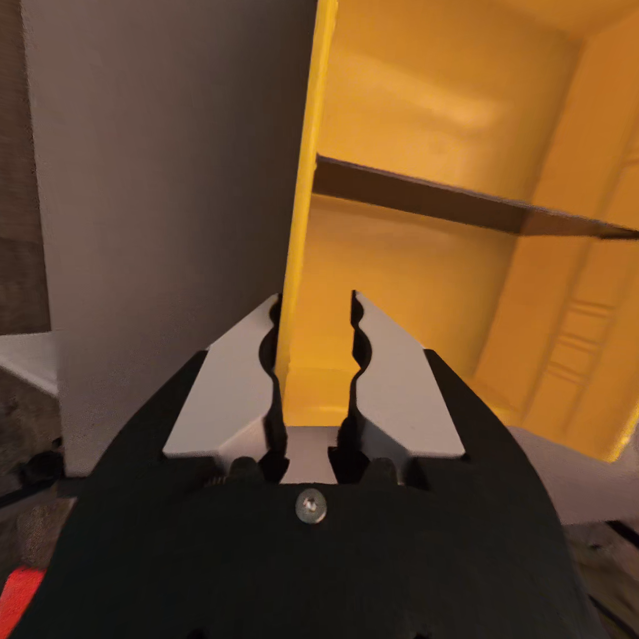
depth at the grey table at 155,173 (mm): 162
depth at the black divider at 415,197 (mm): 153
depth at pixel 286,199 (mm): 180
